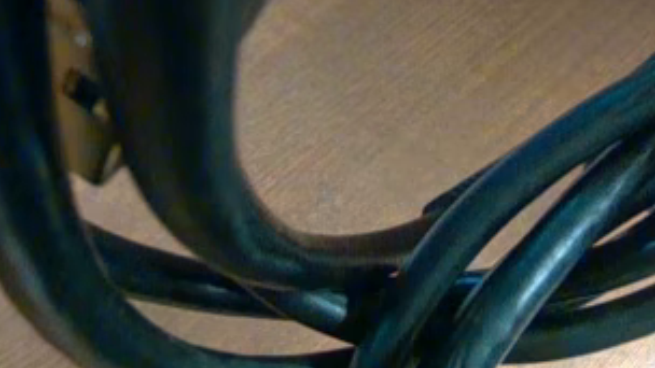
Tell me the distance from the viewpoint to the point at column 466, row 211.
Approximately 0.079 meters

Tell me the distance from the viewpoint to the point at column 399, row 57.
Approximately 0.581 meters

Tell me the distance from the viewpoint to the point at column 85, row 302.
Approximately 0.063 meters

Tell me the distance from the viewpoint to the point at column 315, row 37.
Approximately 0.591 meters

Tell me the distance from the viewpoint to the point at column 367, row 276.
Approximately 0.080 meters

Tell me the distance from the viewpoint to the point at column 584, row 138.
Approximately 0.077 meters

